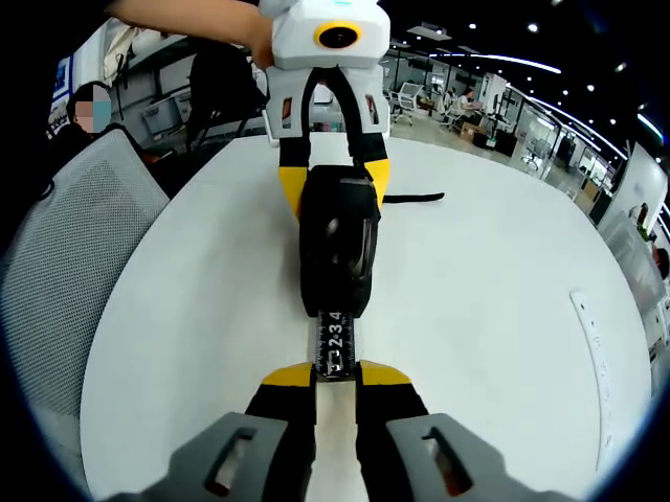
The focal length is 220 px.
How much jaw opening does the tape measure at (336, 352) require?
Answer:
It's about 2.2 centimetres across.
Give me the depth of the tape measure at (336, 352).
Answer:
I'd say 12.0 centimetres.
